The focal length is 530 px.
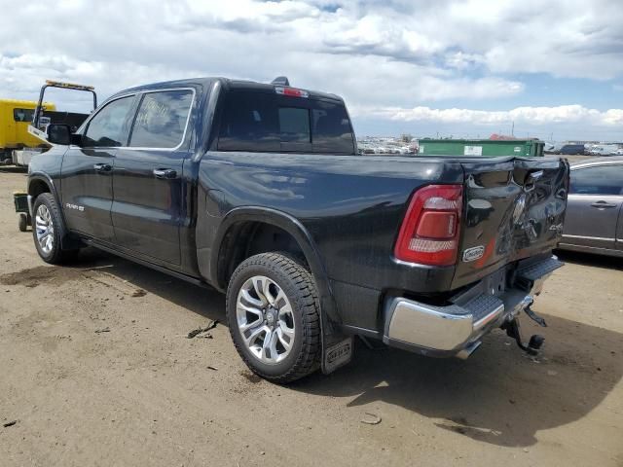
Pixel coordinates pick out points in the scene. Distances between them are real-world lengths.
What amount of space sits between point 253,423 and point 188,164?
189 cm

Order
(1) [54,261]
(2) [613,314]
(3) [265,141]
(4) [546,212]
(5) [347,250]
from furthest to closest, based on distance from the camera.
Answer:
(1) [54,261]
(2) [613,314]
(3) [265,141]
(4) [546,212]
(5) [347,250]

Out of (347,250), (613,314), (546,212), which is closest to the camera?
(347,250)

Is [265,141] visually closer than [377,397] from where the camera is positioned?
No

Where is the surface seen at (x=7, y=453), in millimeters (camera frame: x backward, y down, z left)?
(-2613, 1094, 1510)

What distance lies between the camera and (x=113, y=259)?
21.2 feet

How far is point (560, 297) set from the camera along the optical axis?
215 inches

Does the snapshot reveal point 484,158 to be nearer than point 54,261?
Yes

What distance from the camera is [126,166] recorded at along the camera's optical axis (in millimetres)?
4453

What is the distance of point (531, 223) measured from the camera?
3.39 metres

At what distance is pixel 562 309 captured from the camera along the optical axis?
16.6 ft

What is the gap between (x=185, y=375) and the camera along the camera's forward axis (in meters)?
3.49

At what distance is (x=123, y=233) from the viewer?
15.2 ft

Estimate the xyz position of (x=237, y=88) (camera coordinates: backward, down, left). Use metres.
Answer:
(-4.06, -1.12, 0.57)

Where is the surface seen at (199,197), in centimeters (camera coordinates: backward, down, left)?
(-378, -26, 81)

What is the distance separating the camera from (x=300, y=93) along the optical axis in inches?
181

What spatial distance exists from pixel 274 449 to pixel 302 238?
1.15m

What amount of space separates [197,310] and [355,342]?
1.48 meters

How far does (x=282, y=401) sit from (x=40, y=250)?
4.31m

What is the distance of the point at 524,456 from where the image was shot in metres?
2.73

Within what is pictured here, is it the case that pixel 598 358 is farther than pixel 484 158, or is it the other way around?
pixel 598 358

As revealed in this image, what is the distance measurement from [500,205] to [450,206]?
47 centimetres

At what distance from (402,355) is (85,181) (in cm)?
343
